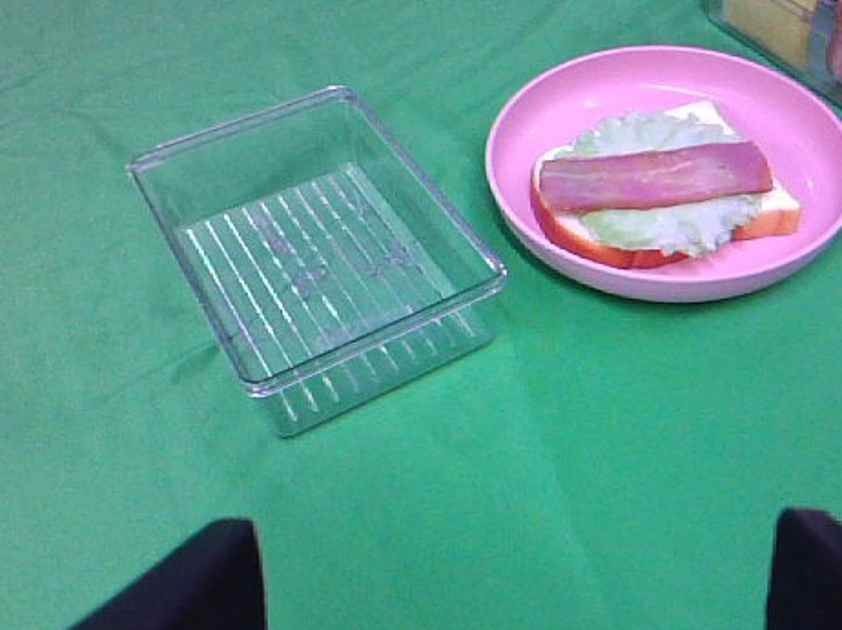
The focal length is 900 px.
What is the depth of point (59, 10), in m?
0.696
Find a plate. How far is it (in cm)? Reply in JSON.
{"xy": [804, 142], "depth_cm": 54.4}
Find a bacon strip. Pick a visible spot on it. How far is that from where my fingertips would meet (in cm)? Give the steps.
Where the fingertips would meet: at (511, 577), depth ≈ 12.1 cm
Bacon strip: at (655, 179), depth ≈ 49.9 cm
Ahead = object depth − fingertip depth = 49.9 − 12.1 = 37.8 cm
Right of the fingertips ≈ 7.9 cm
Down from the fingertips ≈ -12.1 cm
Distance = √(ahead² + right² + down²) = √(37.8² + 7.9² + (-12.1)²) = 40.5 cm
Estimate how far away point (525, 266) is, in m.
0.504
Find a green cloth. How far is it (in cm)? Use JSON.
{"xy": [518, 552], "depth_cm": 39.1}
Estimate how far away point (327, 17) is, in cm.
68.1
